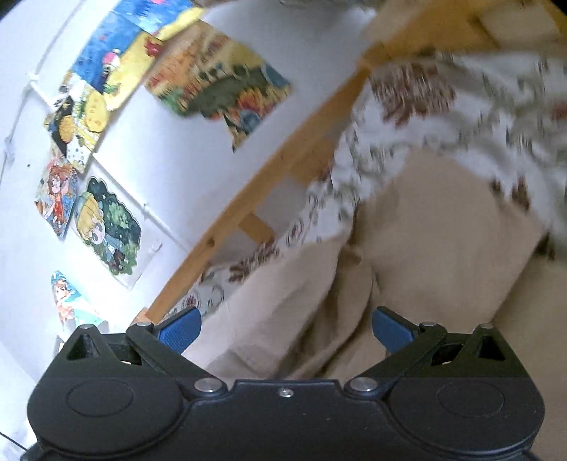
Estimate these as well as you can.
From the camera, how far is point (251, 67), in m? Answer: 0.593
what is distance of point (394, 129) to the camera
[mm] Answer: 358
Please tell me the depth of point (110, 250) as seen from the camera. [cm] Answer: 78.4
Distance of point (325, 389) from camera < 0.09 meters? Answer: yes
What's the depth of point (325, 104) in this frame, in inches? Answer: 22.4
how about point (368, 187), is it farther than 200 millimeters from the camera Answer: yes
